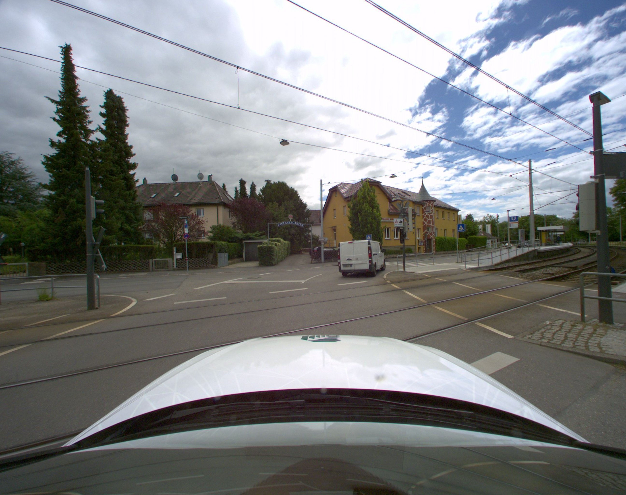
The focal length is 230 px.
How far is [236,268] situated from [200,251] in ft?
11.4

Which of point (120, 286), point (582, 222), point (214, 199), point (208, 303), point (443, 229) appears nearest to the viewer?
point (582, 222)

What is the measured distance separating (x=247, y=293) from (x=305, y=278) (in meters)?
4.44

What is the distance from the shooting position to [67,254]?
1658cm

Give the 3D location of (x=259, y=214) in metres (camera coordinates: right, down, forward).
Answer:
(-7.64, -4.04, 30.60)

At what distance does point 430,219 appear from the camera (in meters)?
35.1

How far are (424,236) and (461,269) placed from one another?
22.4 metres

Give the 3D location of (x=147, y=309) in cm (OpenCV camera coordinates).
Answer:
(-469, 173, 648)

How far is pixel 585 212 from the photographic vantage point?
428cm

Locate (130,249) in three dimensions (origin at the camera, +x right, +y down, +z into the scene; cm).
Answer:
(-1438, 26, 1799)

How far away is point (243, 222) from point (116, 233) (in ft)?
45.9

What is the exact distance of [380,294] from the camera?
748 cm

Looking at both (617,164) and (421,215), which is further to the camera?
(421,215)

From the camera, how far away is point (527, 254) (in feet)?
68.7

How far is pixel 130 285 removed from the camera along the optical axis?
471 inches

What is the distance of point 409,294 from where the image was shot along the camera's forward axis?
732cm

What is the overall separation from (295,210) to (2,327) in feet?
121

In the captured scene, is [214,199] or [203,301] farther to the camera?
[214,199]

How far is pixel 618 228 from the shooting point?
72000 millimetres

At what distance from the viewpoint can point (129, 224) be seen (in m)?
19.9

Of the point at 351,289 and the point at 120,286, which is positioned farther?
the point at 120,286

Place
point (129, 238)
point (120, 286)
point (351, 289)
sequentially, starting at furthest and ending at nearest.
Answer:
point (129, 238), point (120, 286), point (351, 289)

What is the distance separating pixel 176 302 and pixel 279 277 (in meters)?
6.56
